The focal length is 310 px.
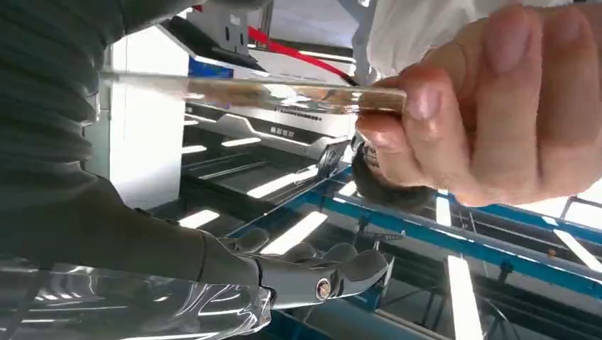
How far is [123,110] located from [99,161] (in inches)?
22.57

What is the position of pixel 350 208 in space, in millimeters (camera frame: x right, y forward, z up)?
(749, 4682, -554)

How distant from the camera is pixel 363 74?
10.707 feet

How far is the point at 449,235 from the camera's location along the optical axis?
168.61 inches

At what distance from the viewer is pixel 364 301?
2047 mm

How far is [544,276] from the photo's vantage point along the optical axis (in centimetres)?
379.4

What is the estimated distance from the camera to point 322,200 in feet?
15.76

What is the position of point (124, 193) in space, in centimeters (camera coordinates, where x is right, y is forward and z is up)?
(-185.5, 320.4, -22.5)

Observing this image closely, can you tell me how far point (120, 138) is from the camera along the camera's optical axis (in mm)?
2948

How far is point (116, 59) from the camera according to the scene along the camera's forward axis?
2684mm

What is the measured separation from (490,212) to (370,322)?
480.6 centimetres

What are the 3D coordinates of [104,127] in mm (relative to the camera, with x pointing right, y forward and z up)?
(-1861, 2872, 422)

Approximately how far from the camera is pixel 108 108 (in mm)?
2794

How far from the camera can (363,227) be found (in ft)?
14.86
